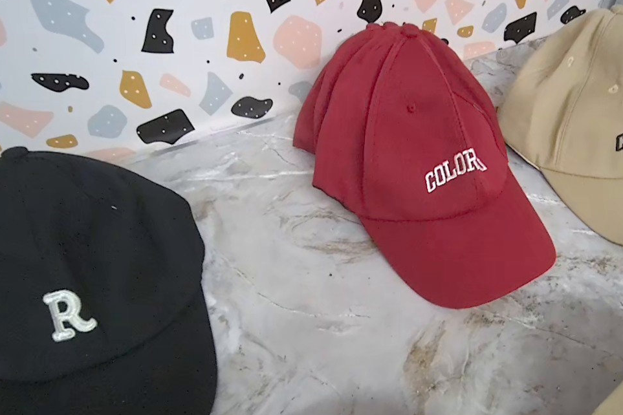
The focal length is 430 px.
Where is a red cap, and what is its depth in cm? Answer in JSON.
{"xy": [400, 130], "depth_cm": 36.9}
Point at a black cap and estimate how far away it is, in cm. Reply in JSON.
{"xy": [59, 249], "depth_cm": 29.0}
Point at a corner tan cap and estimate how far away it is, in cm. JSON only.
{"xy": [589, 122], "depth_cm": 43.7}
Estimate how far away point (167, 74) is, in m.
0.442
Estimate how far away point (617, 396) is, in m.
0.243
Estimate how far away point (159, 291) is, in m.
0.332
